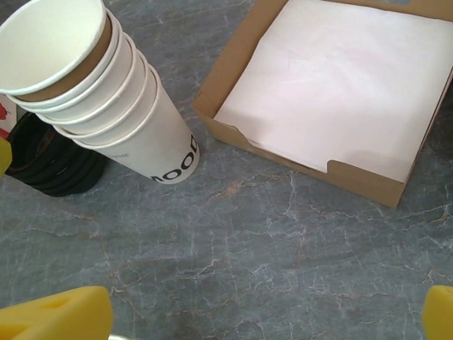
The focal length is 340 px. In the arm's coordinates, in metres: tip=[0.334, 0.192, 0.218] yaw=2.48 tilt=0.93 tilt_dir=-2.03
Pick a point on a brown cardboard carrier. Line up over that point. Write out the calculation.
Brown cardboard carrier: pixel (447, 0)
Where the gripper would land: (329, 323)
Gap right in the picture ≈ 0.141 m
Gap up in the picture ≈ 0.285 m
Picture right, in the arm's axes = (cos(yaw), sin(yaw)) = (cos(2.48), sin(2.48)) = (-0.789, 0.614)
Picture up, in the arm's axes = (-sin(yaw), cos(yaw)) = (-0.614, -0.789)
Move = gap right × picture right + gap up × picture up = 0.141 × (-0.789, 0.614) + 0.285 × (-0.614, -0.789) = (-0.286, -0.138) m
New position = tip + move = (0.334, 0.192) + (-0.286, -0.138) = (0.048, 0.054) m
Length of the move = √((-0.286)² + (-0.138)²) = 0.318 m
Lined up to begin with (within 0.02 m)? 0.318 ≥ 0.02, so no
